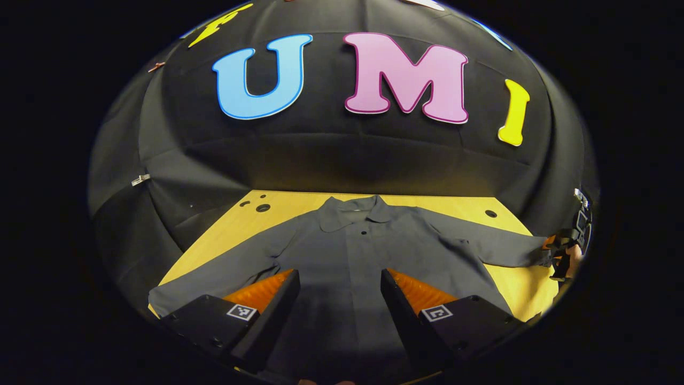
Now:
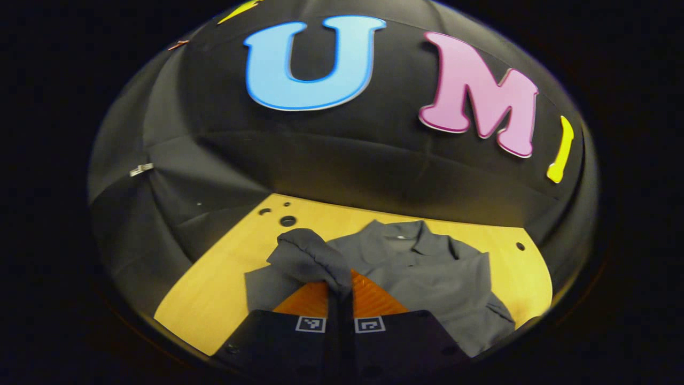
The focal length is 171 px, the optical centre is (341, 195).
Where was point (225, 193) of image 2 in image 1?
[213, 194]
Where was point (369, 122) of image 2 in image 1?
[309, 118]
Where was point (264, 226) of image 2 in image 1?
[243, 215]
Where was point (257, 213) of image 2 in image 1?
[238, 205]
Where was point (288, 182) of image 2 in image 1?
[263, 178]
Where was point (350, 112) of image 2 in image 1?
[294, 112]
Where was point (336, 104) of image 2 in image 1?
[283, 109]
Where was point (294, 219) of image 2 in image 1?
[268, 206]
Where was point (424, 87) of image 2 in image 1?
[346, 82]
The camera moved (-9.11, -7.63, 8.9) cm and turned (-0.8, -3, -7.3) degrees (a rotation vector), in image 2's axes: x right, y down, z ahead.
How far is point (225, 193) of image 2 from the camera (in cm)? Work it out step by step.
Same point in image 1: (213, 194)
Lens distortion: too large to triangulate
Depth ≈ 53.4 cm
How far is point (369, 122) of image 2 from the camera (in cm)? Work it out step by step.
Same point in image 1: (309, 118)
Lens distortion: too large to triangulate
Depth ≈ 32.0 cm
